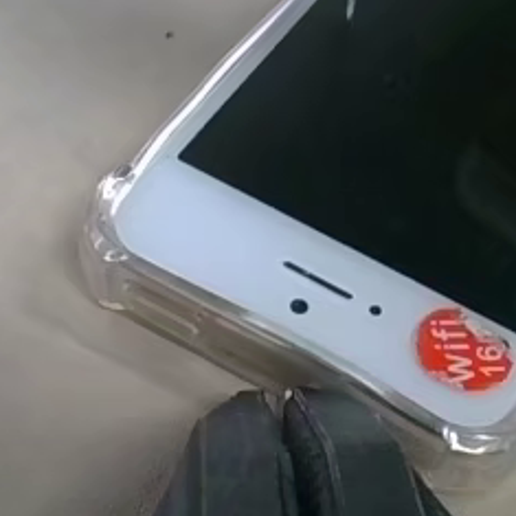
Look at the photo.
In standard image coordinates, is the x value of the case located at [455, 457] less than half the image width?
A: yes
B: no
B
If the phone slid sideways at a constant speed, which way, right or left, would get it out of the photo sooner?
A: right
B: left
A
